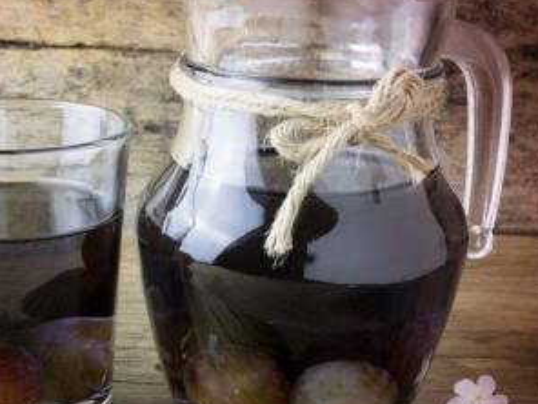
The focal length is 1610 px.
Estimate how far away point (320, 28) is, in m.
0.423
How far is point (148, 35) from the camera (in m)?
0.574
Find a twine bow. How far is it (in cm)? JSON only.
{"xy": [326, 130], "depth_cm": 40.4}
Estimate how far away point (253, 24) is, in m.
0.427
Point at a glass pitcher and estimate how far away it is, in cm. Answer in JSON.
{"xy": [338, 230], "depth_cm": 40.5}
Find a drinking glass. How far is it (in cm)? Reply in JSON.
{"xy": [11, 270], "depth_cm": 41.4}
